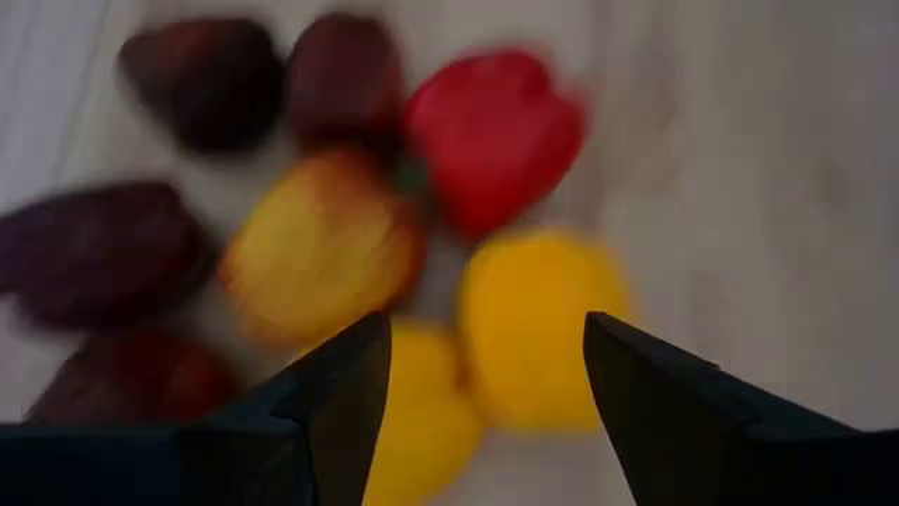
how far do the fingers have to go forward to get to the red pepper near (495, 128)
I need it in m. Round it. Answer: The red pepper near (495, 128): 0.09 m.
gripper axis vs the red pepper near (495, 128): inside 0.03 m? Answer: No.
